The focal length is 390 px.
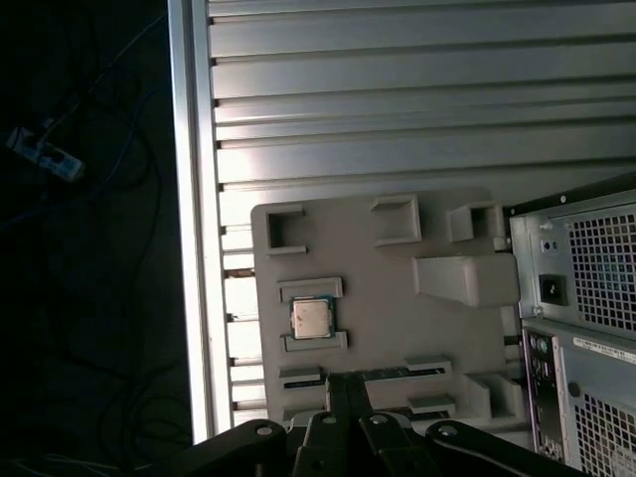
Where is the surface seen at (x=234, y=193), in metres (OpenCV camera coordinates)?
(-0.077, -0.047, 0.362)

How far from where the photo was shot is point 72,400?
3.820 feet

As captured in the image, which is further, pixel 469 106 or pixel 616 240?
pixel 469 106

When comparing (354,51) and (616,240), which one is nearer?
(616,240)

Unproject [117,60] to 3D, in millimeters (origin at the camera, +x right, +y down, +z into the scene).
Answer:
(-618, -567, 1200)

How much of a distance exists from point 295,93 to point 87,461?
1313 millimetres

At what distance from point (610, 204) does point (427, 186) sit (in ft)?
0.481

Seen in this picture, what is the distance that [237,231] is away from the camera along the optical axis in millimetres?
362

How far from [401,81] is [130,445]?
1.277 meters

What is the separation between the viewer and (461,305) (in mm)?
355

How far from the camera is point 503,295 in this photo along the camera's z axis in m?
0.215

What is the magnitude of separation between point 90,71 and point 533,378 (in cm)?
139.6

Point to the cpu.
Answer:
[311, 318]

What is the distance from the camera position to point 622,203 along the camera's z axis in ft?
0.789

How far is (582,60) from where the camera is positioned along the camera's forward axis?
37.3 cm

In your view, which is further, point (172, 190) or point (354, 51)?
point (172, 190)

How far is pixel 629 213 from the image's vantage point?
24.0cm

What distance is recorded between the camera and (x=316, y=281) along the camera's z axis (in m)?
0.341
